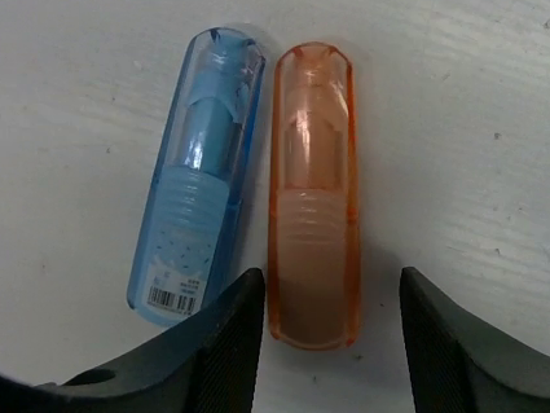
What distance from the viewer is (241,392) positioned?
11.5 centimetres

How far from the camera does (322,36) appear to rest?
0.142 m

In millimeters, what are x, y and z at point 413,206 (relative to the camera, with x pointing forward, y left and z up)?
(151, -42, 0)

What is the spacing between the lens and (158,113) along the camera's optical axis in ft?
0.511

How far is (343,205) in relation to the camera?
0.447 ft

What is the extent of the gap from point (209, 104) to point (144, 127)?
27 mm

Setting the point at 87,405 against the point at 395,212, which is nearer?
the point at 87,405

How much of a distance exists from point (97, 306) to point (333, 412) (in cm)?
8.8

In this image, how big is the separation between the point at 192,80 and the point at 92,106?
3.5cm

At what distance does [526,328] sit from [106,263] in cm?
13.8

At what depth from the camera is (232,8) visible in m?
0.144

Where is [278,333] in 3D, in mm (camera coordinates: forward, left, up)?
(143, -1, -35)

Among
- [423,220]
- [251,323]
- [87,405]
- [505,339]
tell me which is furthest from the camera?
[423,220]

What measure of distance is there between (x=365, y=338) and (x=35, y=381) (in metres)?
0.117

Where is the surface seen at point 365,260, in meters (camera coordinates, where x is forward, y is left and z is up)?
(0.158, -0.029, -0.017)

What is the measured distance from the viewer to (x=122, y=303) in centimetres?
17.5

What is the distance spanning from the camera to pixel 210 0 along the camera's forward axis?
0.144 m

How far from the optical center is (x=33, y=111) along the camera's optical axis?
0.162m

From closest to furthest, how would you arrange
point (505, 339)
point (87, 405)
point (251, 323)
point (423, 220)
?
point (87, 405), point (505, 339), point (251, 323), point (423, 220)

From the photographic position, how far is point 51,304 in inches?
7.06

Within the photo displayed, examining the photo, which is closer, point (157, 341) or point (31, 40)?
point (157, 341)

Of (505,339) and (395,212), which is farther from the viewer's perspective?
(395,212)

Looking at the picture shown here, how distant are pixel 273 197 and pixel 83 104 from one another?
6.6 cm
